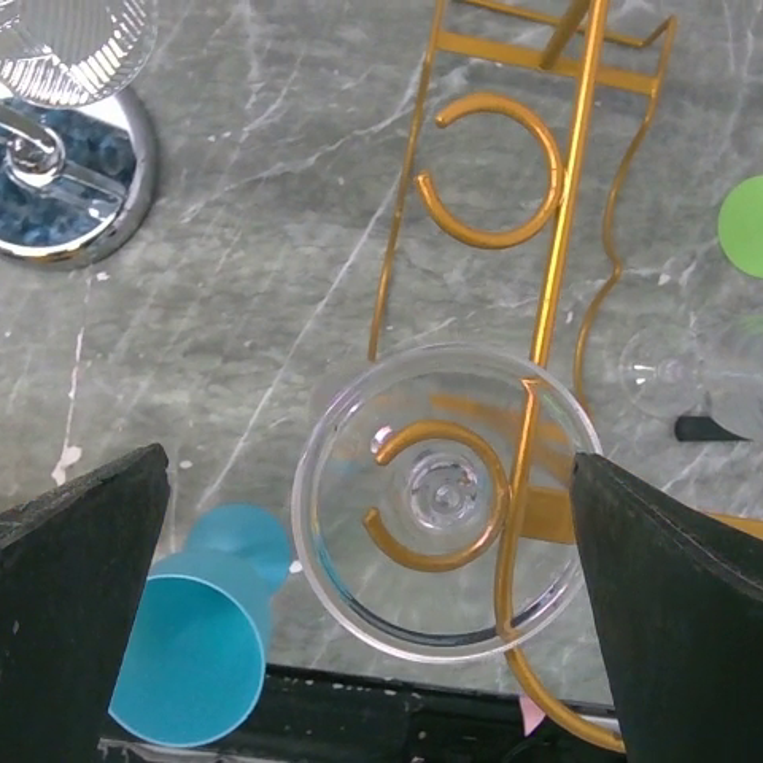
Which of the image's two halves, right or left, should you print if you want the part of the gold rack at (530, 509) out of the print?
left
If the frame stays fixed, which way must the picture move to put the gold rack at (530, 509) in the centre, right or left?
left
